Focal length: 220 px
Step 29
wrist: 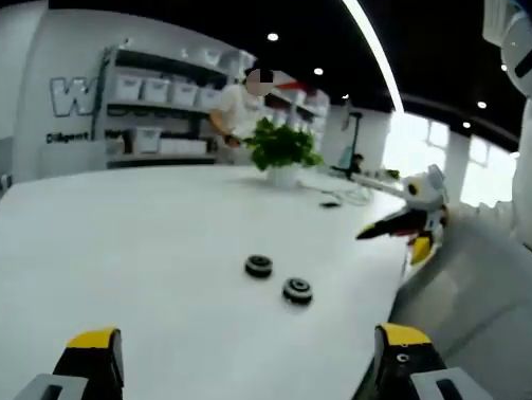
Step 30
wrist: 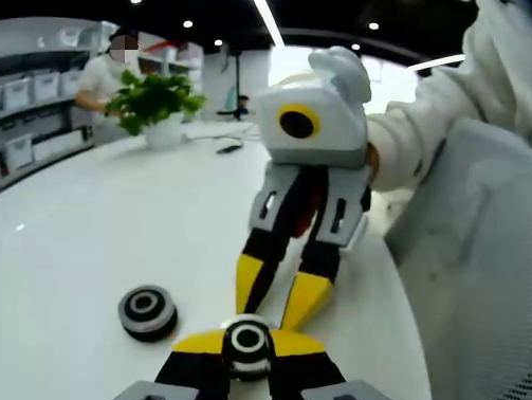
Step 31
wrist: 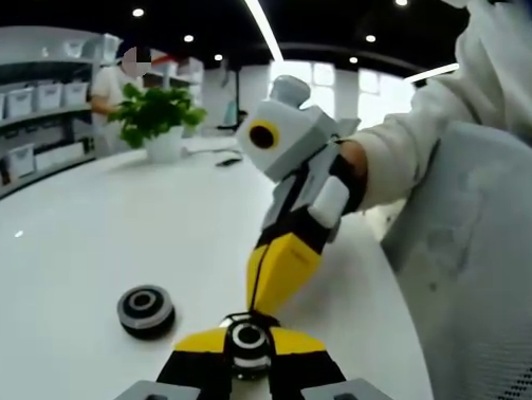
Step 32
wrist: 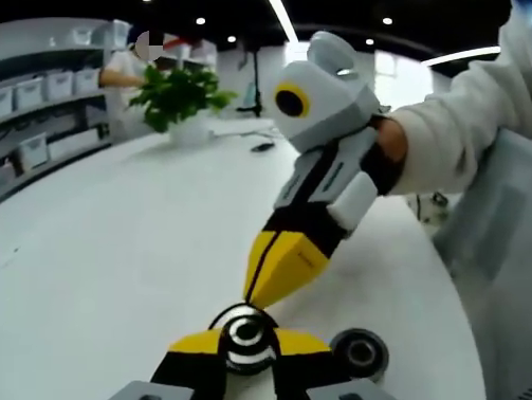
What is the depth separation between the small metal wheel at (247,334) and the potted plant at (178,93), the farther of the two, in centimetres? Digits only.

50

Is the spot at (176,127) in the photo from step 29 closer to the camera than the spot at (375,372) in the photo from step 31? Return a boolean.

False

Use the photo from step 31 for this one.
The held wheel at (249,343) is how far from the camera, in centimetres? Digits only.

11

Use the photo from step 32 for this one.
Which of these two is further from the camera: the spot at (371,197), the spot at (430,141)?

spot at (430,141)

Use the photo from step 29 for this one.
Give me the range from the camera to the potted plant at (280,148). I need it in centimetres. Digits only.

94

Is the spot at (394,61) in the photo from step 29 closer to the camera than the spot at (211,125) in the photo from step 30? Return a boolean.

False

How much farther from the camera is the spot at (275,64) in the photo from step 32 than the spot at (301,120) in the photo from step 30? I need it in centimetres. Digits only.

456

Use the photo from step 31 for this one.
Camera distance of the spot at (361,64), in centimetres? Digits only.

441

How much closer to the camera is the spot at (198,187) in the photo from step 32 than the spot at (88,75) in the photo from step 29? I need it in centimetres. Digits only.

125

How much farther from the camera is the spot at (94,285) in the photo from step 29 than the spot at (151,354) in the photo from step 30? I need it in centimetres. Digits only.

11

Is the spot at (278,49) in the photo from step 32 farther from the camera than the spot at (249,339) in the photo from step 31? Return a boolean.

True

